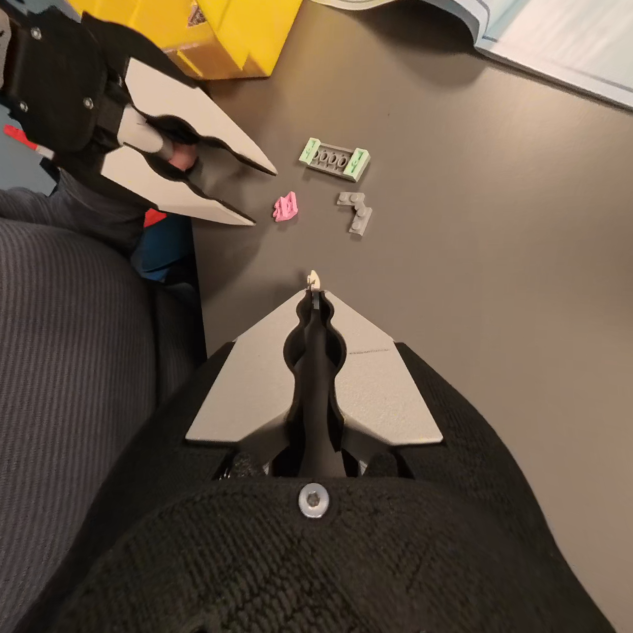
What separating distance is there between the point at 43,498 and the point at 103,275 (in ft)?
0.555

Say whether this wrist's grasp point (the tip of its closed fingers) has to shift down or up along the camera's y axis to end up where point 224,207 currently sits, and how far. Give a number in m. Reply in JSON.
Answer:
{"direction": "up", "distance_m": 0.060}

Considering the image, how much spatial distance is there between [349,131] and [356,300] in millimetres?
112

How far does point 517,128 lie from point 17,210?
0.414 m

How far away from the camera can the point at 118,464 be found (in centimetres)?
6.0

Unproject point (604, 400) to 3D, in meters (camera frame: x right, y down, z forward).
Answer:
(0.102, 0.030, 0.094)

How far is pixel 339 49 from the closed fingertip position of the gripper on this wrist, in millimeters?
177

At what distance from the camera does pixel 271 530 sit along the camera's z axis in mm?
46

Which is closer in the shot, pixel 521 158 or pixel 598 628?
pixel 598 628

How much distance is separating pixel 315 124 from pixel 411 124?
7.3 cm

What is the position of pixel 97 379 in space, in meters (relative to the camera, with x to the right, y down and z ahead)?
(-0.163, 0.047, 0.198)

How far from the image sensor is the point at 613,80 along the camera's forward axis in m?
0.105

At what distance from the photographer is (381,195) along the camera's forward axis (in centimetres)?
15.3

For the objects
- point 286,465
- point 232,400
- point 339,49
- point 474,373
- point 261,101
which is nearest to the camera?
point 232,400

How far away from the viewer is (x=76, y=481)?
173 millimetres

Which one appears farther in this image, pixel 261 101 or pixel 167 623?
pixel 261 101

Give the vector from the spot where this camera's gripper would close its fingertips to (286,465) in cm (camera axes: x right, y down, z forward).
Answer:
(-1.8, 10.4, 0.7)

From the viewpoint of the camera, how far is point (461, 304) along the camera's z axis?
123 millimetres

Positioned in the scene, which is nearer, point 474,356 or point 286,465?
point 474,356

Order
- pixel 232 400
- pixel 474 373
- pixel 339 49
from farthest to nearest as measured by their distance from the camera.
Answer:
pixel 339 49 → pixel 474 373 → pixel 232 400

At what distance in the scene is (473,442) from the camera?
6.4cm

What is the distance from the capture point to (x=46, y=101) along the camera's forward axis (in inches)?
6.34

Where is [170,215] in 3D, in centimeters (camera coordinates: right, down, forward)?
(-25.0, -17.3, 45.5)

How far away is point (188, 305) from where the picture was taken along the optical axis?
330mm

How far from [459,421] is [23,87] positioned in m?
0.284

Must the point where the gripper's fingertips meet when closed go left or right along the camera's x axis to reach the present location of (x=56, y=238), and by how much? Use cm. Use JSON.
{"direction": "left", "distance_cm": 22.2}

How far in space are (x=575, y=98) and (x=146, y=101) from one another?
0.732 feet
